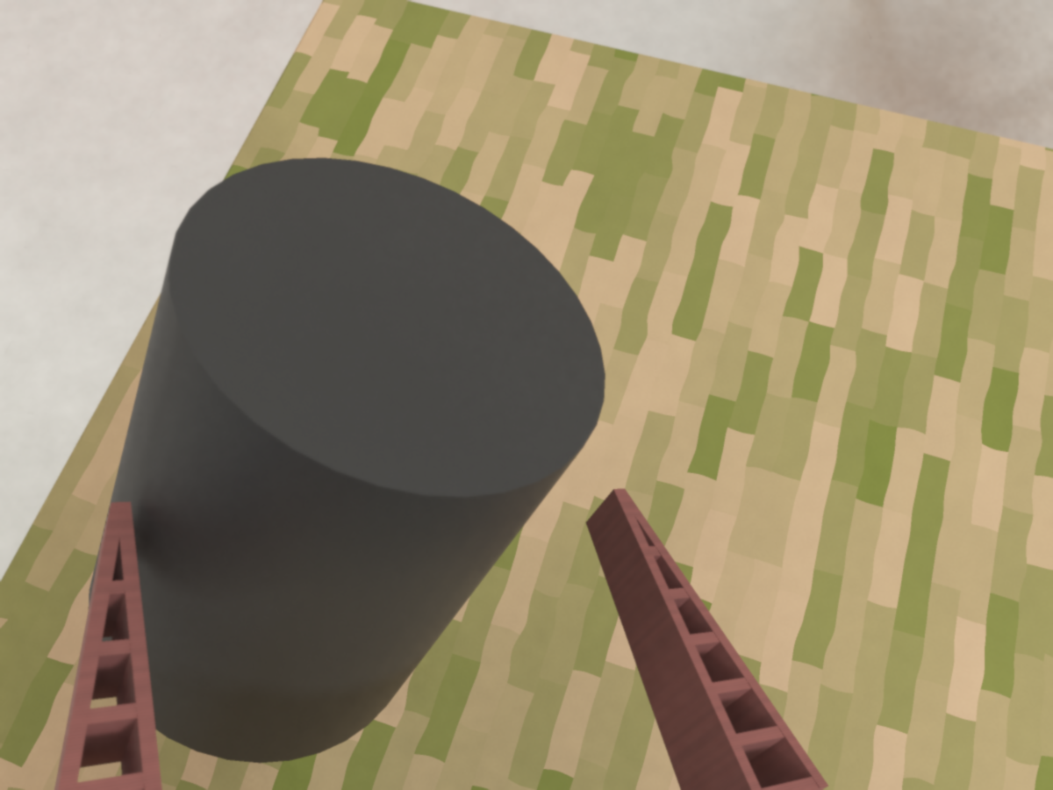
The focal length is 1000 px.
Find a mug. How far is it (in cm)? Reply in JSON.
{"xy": [336, 443], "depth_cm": 14.6}
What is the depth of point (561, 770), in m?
0.287
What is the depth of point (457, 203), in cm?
19.7
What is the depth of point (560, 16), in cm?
131.8
